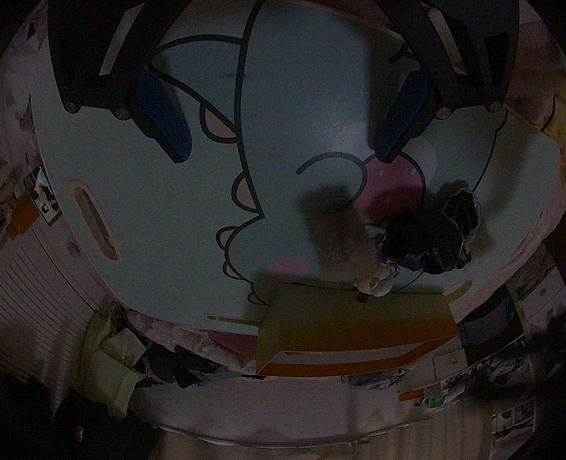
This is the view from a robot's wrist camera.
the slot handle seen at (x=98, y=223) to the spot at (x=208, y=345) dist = 0.504 m
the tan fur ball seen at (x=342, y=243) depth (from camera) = 0.118 m
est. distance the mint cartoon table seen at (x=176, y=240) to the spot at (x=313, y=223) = 0.105 m
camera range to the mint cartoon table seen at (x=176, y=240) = 0.154 m
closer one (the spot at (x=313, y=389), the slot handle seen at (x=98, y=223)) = the slot handle seen at (x=98, y=223)
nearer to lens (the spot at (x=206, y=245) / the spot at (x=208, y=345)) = the spot at (x=206, y=245)
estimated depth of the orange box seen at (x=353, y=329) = 0.171 m
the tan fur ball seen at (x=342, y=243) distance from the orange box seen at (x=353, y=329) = 0.104 m
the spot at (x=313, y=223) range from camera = 0.145 m
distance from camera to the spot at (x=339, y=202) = 0.134 m
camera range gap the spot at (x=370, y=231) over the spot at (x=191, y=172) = 0.036 m
